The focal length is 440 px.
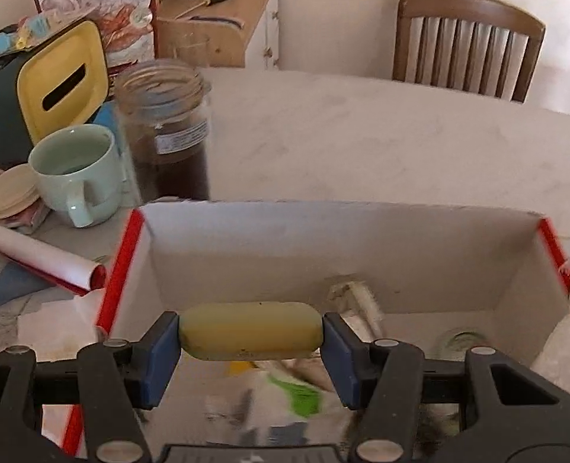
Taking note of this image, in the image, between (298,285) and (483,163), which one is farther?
(483,163)

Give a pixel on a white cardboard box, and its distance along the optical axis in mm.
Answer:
(333, 236), 292 mm

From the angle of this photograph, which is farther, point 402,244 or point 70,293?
point 70,293

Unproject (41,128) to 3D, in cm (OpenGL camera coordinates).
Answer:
(-26.4, 11.2, -42.4)

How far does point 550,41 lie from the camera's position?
3.695ft

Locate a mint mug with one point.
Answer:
(77, 170)

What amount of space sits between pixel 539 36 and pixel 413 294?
1.097 m

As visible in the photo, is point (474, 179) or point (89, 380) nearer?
point (89, 380)

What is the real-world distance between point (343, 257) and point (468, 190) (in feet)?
0.788

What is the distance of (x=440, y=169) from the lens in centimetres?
49.0

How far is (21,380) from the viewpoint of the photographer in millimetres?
77

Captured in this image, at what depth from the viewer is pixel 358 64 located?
4.163 ft

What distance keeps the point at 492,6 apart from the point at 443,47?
19.4cm

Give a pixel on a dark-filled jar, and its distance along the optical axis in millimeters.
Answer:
(169, 135), 260 millimeters

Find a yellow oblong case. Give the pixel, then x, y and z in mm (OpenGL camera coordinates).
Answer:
(242, 327), at (-13, -29, -135)

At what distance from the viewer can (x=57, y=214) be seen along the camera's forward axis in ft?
1.256

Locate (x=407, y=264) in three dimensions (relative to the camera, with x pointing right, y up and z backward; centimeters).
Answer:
(8.7, -2.4, -30.8)

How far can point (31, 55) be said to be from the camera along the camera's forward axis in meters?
0.377

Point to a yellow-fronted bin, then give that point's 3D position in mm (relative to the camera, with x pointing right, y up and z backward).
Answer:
(35,93), at (-262, 145, -400)

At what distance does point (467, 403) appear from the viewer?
0.265 feet

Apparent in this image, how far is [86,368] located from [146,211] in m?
0.198

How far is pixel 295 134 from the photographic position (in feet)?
1.748

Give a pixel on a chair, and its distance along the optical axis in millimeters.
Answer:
[467,42], 1120 millimeters
